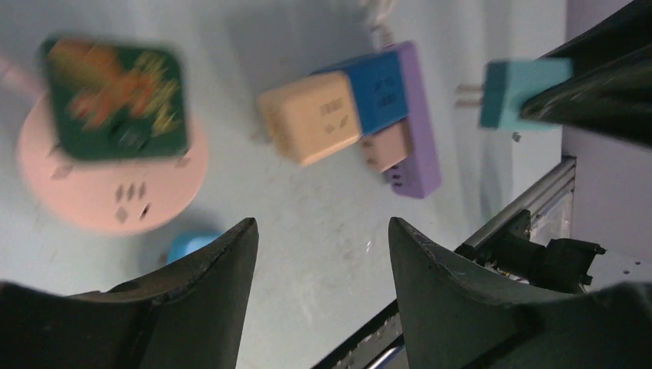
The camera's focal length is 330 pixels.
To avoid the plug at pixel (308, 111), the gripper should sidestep right.
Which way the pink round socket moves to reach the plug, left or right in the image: right.
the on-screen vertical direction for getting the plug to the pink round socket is down
